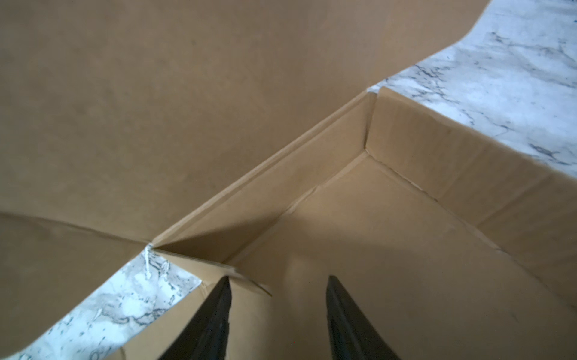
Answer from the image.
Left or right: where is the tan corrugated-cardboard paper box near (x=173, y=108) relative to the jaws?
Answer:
left
